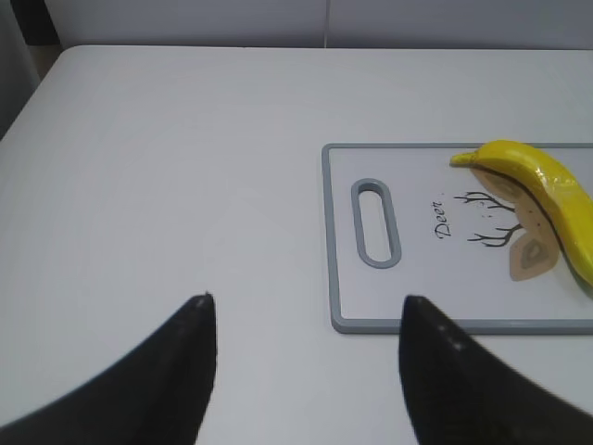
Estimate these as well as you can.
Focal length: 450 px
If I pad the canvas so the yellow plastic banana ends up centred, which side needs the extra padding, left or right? right
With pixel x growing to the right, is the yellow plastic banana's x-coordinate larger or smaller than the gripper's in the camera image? larger
